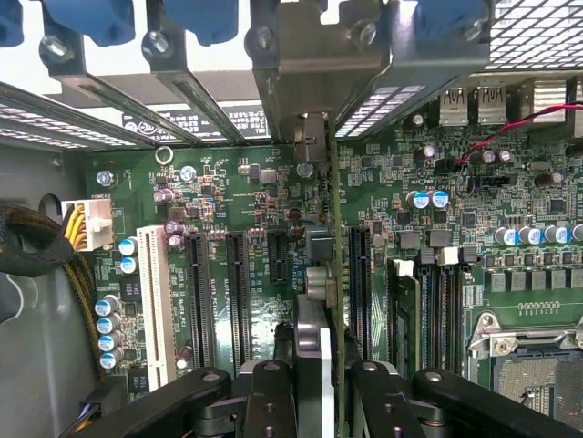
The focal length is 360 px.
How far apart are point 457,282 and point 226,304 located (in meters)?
0.12

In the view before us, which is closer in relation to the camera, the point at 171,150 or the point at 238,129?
the point at 238,129

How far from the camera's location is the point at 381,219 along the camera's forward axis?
0.602ft

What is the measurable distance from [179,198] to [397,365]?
0.463ft

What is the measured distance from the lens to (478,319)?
187 mm

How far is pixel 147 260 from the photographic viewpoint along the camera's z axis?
0.17 meters

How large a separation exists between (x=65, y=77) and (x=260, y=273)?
0.13 m

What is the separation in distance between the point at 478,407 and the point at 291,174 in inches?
5.00

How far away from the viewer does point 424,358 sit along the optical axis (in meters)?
0.19

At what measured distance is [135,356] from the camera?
18.6 centimetres

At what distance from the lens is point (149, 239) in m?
0.17

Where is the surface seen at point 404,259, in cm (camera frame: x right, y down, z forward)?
(5.8, 1.9, 18.5)

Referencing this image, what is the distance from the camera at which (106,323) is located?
0.578 feet

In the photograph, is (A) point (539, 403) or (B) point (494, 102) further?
(A) point (539, 403)

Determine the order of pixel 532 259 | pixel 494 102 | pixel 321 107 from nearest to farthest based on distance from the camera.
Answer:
pixel 321 107, pixel 494 102, pixel 532 259

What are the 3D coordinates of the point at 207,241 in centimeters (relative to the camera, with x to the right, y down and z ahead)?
(-4.2, 0.9, 18.2)

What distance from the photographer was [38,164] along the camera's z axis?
156 millimetres

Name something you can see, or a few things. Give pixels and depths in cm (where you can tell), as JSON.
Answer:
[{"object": "CPU socket", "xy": [536, 366], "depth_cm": 18.9}, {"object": "green motherboard", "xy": [273, 200], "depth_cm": 18.2}, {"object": "gpu", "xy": [332, 228]}]
